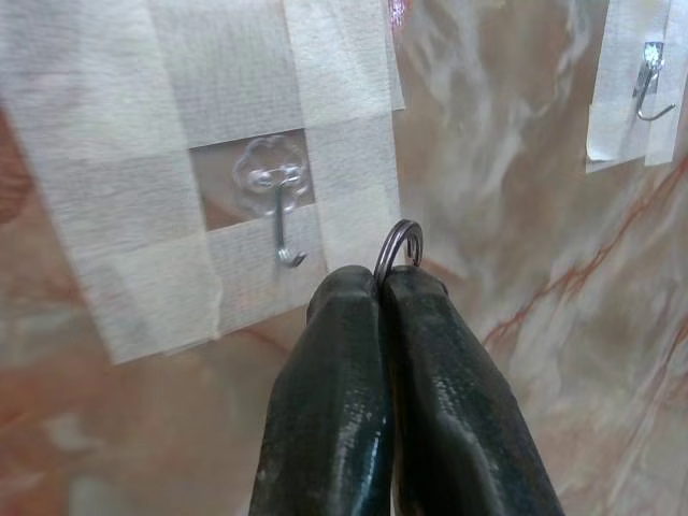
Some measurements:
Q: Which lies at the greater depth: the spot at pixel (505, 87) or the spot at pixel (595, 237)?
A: spot at pixel (595, 237)
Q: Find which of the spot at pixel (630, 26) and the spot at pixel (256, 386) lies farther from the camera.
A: spot at pixel (630, 26)
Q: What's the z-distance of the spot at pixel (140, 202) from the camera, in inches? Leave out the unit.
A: 4.4
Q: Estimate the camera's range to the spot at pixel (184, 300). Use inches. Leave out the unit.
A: 5.0
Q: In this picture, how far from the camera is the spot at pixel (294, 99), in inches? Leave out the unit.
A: 4.9
